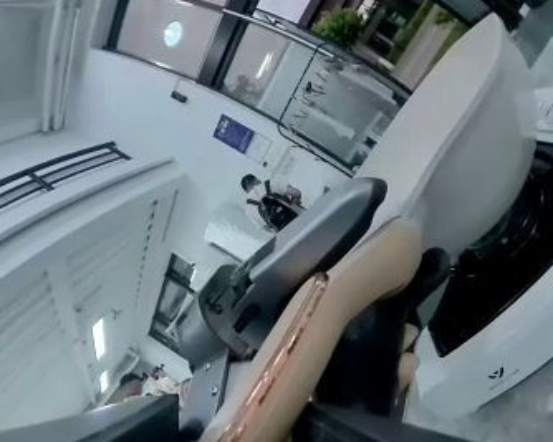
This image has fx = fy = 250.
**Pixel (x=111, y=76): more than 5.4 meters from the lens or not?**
nope

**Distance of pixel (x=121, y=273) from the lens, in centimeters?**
roughly 309.7 centimeters

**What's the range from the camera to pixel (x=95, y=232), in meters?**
roughly 1.803 meters

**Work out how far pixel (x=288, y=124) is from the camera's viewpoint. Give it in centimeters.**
roughly 258.8 centimeters

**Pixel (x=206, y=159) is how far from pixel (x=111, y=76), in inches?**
roughly 66.0 inches

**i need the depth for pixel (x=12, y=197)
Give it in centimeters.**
roughly 156.7 centimeters

